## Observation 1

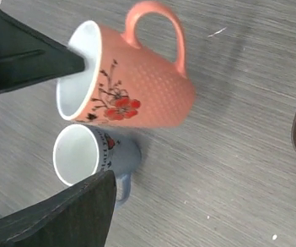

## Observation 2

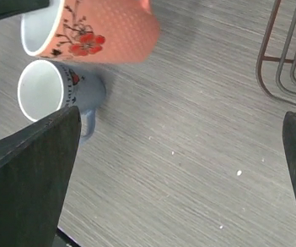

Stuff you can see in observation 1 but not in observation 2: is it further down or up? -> Up
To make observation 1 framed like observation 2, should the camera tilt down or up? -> Down
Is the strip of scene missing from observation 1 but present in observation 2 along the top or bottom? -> Bottom
